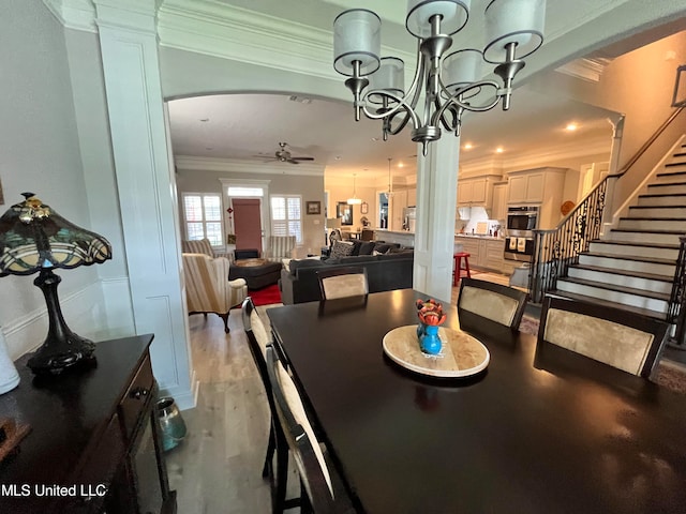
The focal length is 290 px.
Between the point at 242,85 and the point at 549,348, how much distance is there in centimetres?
253

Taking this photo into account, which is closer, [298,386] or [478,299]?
[298,386]

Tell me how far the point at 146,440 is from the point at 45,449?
1.64ft

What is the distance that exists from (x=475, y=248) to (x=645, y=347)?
6486mm

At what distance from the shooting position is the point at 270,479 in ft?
4.91

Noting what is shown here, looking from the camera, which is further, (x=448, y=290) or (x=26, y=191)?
(x=448, y=290)

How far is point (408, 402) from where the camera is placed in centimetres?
98

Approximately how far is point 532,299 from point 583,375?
370 cm

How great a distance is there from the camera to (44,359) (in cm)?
104

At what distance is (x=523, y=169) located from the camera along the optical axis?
6.59 metres

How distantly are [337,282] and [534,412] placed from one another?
1621 millimetres

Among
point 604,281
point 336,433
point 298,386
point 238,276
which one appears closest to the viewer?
point 336,433

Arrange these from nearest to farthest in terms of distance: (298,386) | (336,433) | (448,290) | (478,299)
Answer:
(336,433)
(298,386)
(478,299)
(448,290)

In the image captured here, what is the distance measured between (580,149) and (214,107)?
666 cm

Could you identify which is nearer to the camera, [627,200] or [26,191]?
[26,191]

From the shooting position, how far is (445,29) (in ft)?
4.03

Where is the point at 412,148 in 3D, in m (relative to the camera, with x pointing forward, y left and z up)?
(5.86, -1.39, 2.18)

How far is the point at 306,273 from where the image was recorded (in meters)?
3.83

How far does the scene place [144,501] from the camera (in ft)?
3.50

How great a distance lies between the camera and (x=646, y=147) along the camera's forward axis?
4.31 m

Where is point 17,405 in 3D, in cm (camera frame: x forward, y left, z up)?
(88, 99, -45)

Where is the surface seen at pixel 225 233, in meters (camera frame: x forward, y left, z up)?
(7.59, 3.05, 0.60)

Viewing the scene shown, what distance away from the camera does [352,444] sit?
0.81 m
